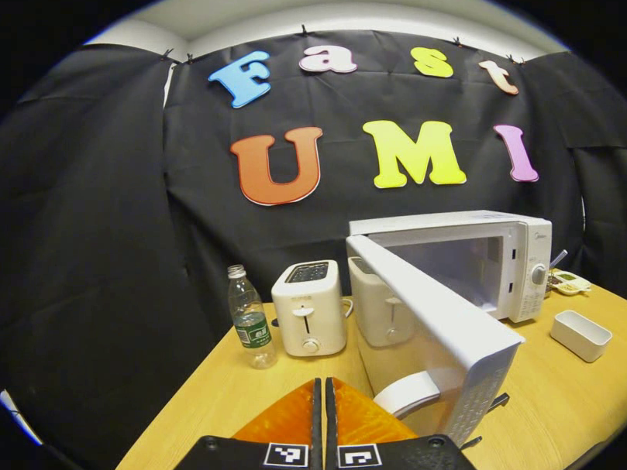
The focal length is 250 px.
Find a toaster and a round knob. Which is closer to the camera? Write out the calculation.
Toaster: at (307, 297), depth ≈ 39.8 cm
Round knob: at (538, 276), depth ≈ 34.5 cm
Comparison: 34.5 < 39.8
Closer: round knob
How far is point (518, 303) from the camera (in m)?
0.382
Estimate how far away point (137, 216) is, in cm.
55.7
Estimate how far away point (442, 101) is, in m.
0.653
